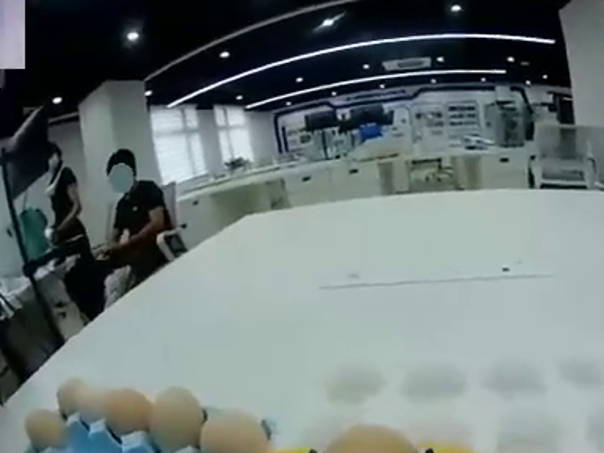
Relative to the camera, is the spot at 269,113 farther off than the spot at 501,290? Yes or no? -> Yes
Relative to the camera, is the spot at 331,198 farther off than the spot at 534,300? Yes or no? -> Yes
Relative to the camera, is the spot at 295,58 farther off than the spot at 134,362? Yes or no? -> Yes
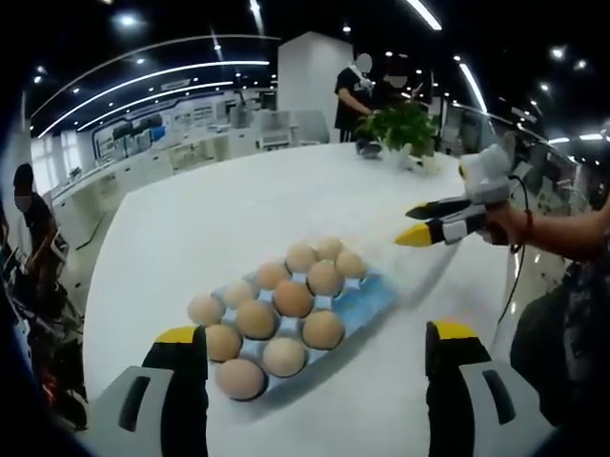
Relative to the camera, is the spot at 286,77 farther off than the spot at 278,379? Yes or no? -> Yes
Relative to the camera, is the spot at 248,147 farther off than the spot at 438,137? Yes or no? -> Yes
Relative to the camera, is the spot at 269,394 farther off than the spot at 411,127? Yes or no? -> No
